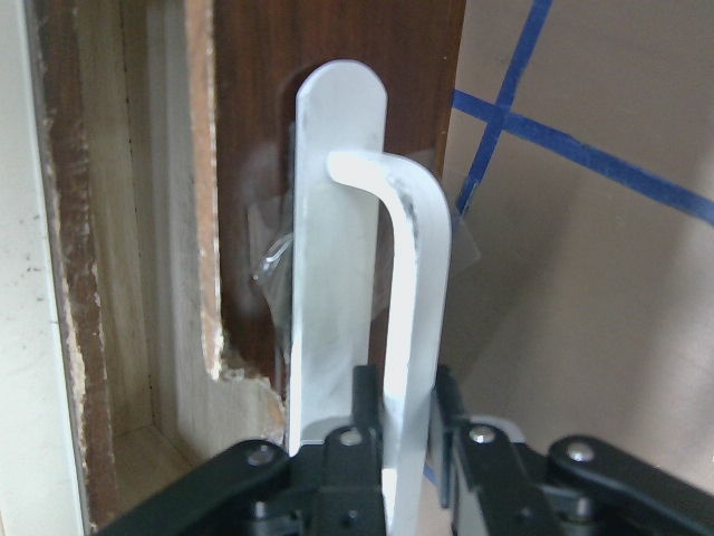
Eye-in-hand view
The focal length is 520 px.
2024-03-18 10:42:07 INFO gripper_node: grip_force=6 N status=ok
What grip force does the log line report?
The log line reports a grip force of 6 N.

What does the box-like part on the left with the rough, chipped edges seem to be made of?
It seems to be made of wood or a wood-based board.

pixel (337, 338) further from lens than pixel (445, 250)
yes

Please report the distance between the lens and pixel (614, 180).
24.0 centimeters

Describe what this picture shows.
A gripper with black fingers is closed around a white door-style handle mounted on a dark brown wooden panel, with blue tape lines on a tan surface to the right.

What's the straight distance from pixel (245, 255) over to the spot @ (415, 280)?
4.2 centimeters

